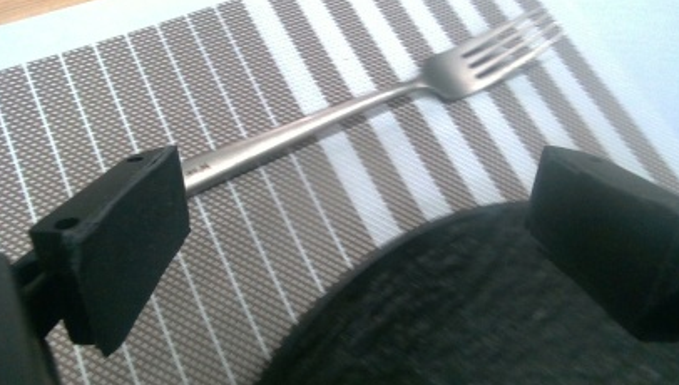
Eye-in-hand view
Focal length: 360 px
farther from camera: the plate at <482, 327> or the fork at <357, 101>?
The fork is the farther one.
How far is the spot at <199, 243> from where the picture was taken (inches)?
The camera is 4.9 inches from the spot at <199, 243>.
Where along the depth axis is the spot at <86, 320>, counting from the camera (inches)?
I'd estimate 2.3 inches.
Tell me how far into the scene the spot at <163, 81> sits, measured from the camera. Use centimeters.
I'd say 14.3 centimeters.
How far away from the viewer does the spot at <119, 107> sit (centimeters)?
Looks like 13.7 centimeters.
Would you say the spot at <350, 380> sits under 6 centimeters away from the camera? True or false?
false
